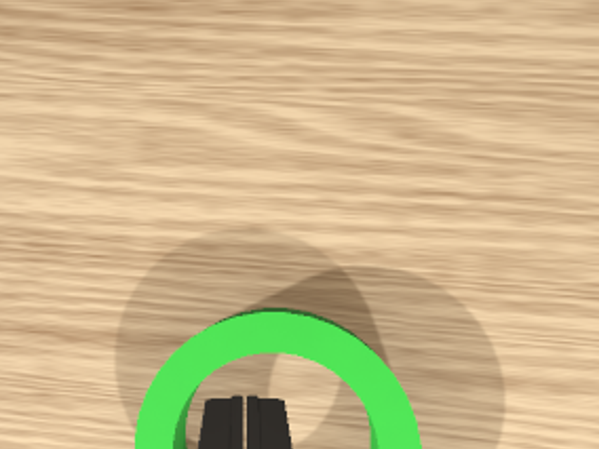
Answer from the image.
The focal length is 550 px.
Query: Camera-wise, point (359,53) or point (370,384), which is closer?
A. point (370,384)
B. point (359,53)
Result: A
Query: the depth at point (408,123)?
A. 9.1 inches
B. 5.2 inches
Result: A
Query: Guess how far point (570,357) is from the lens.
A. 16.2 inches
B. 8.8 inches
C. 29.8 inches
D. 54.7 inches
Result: B
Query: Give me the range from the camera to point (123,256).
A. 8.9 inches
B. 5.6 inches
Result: A
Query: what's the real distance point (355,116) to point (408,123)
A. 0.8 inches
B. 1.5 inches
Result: A
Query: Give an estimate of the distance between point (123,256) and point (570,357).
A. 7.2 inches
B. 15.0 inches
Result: A
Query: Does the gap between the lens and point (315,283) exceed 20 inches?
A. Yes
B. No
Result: B
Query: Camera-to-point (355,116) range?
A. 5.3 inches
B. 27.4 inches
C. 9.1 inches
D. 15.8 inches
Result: C
